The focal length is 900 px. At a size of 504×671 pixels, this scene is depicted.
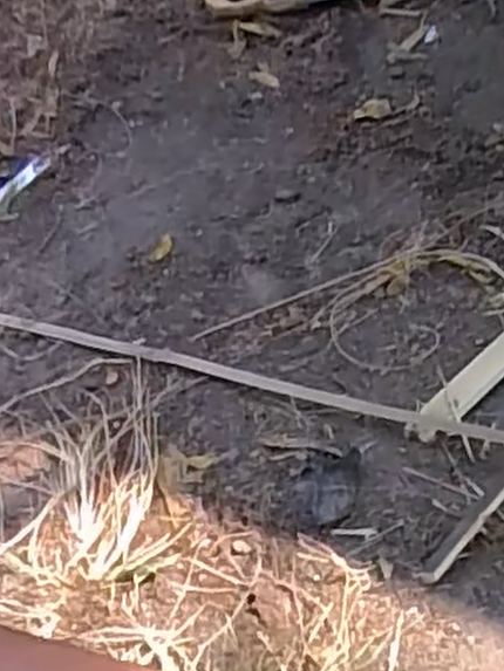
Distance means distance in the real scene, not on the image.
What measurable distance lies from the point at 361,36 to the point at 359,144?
0.671 feet

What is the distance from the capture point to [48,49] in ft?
4.226

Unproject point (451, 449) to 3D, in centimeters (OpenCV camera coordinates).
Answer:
(17.7, 10.1, 78.1)

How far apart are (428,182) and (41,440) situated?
50.3 cm

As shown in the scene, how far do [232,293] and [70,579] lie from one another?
1.149ft

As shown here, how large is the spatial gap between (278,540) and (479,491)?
0.582ft

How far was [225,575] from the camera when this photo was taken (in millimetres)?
710

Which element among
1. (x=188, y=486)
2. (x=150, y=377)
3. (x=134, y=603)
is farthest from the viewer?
(x=150, y=377)

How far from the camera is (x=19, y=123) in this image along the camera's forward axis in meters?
1.211

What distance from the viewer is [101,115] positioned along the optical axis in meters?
1.189

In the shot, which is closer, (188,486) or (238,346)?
(188,486)

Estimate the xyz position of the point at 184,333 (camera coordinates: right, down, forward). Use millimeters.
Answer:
(-66, 0, 924)

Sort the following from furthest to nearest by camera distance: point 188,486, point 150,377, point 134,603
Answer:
point 150,377, point 188,486, point 134,603

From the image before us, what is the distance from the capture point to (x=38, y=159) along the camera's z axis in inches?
45.20

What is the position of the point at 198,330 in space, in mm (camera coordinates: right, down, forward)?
(-52, -2, 926)

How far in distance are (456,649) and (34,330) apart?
0.531m

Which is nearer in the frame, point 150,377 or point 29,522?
point 29,522

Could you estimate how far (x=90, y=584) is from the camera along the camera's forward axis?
0.721 m

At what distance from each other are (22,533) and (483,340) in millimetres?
456

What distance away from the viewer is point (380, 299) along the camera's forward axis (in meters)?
0.919

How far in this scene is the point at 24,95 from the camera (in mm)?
1230

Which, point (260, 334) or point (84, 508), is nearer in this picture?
point (84, 508)

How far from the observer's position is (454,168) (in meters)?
1.021
